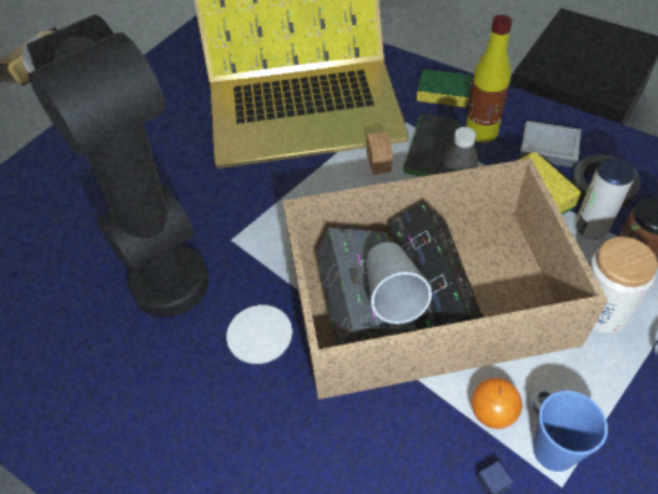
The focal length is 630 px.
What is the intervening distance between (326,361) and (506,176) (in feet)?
1.344

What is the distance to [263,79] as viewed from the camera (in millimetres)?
1264

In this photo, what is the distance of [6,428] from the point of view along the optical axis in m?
0.858

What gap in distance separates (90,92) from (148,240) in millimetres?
276

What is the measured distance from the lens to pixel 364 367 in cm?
80.8

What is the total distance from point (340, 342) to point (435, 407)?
0.154 meters

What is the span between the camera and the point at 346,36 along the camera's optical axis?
125.9 centimetres

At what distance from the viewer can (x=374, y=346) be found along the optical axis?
769mm

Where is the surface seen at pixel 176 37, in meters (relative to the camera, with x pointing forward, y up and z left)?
(1.386, 0.458, 0.332)

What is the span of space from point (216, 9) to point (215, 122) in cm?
22.3

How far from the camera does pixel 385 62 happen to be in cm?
129.7

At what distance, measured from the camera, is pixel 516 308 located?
3.029ft

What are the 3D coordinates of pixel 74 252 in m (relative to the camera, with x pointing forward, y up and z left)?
(1.036, -0.008, 0.413)

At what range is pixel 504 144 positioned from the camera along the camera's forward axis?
1.136 meters

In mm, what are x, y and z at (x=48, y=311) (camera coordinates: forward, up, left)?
(969, -98, 426)

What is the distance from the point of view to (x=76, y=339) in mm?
936

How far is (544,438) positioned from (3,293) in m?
0.815
